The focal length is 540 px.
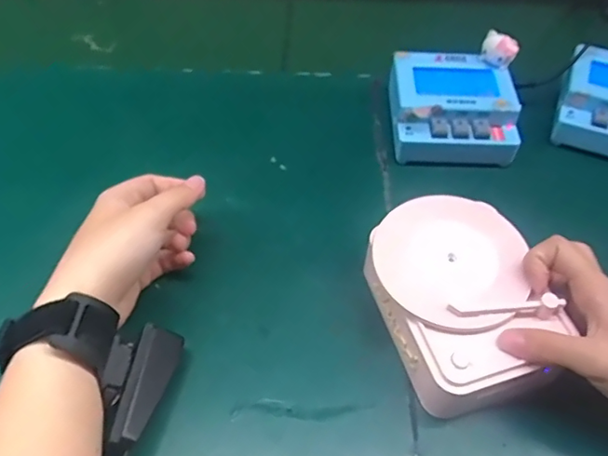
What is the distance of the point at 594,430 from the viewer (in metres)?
0.329

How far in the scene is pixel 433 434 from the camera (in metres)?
0.330

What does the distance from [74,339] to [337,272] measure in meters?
0.187

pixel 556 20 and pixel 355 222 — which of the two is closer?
pixel 355 222

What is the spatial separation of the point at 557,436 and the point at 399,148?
0.797 ft

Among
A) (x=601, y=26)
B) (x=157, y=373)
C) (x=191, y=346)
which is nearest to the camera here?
(x=157, y=373)

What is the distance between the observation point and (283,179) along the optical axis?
1.483 feet

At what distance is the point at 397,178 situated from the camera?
1.495 ft

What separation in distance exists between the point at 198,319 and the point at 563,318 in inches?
9.23

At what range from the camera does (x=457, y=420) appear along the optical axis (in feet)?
1.079

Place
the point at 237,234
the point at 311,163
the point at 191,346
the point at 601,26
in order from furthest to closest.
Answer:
the point at 601,26, the point at 311,163, the point at 237,234, the point at 191,346

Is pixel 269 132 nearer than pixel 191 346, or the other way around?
pixel 191 346

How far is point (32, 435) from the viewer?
0.266 meters

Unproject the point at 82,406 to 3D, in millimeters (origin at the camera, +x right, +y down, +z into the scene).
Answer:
(-114, 92, 289)

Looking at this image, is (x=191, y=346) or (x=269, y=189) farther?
(x=269, y=189)

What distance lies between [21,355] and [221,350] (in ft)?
0.392

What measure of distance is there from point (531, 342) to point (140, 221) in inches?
9.35

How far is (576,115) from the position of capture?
0.453m

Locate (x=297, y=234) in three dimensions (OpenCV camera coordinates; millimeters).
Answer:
(-5, 5, 415)

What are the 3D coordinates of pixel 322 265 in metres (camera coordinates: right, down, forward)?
(0.014, 0.028, 0.403)

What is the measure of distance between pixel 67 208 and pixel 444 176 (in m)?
0.412

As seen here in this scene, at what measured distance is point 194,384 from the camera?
1.148 feet

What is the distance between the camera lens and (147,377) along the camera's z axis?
320 millimetres
